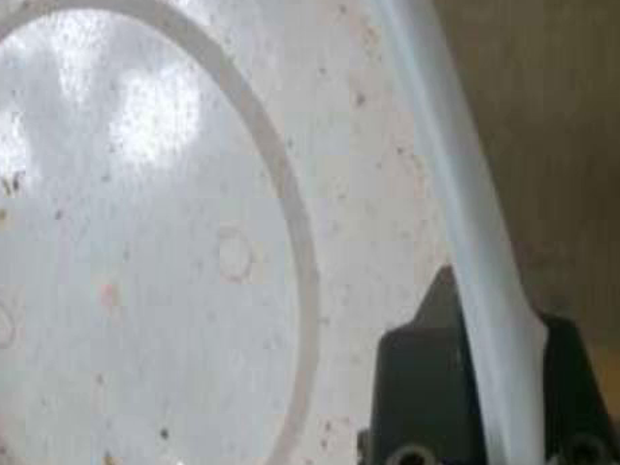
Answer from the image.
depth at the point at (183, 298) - 180 millimeters
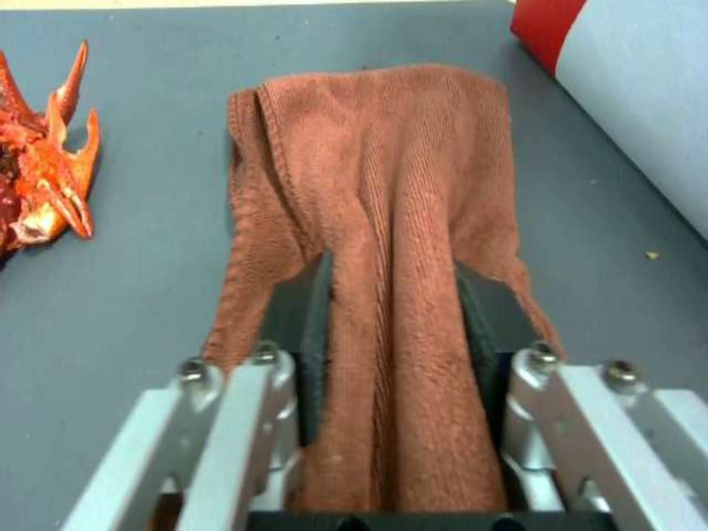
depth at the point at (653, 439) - 68 millimeters
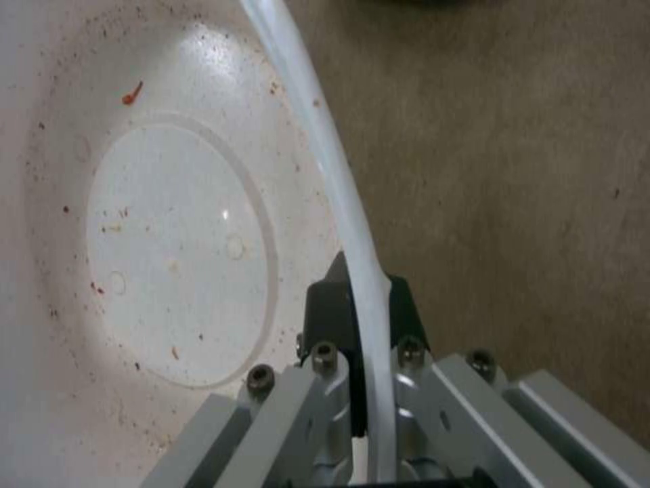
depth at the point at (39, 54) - 151 millimeters
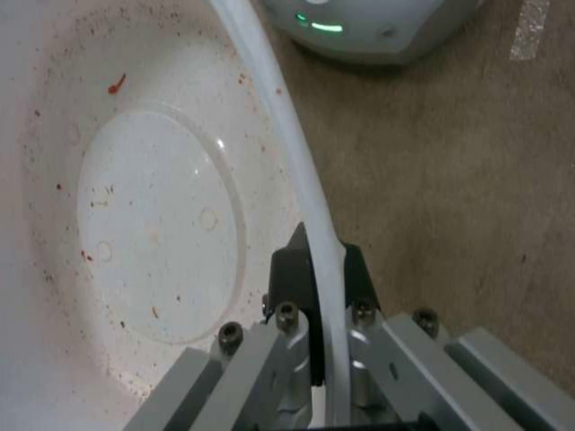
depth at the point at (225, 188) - 162 millimeters
